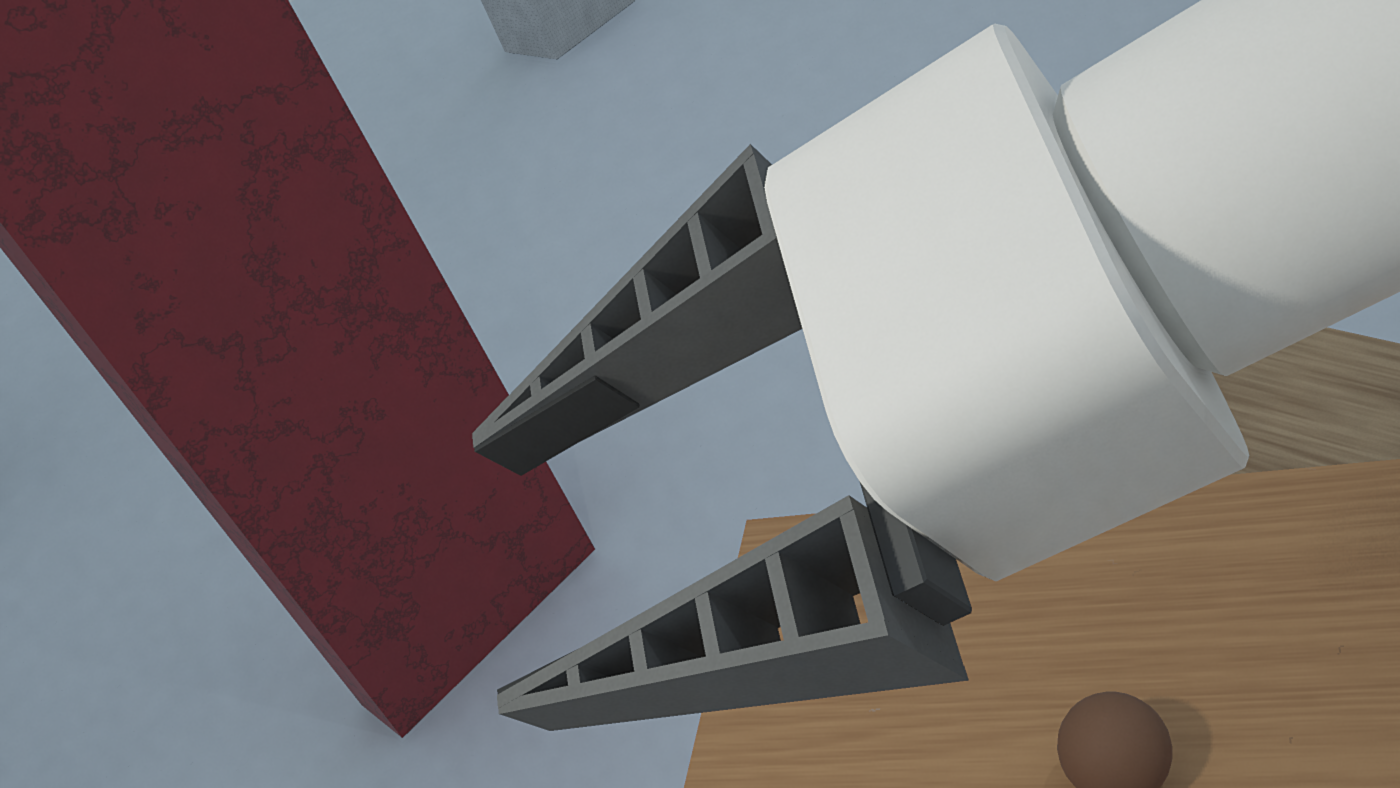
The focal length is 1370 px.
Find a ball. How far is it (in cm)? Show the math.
Position in the image: (1114, 743)
Edges: (1058, 739), (1170, 739)
Apparent size = 1170 - 1058 = 112 px
Actual size: about 3.8 cm
Depth = focal length * actual size / apparent size = 1370 * 3.8 / 112 = 46.5 cm
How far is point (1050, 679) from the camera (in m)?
0.548
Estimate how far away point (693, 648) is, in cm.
23.6
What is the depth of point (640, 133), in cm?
309.9
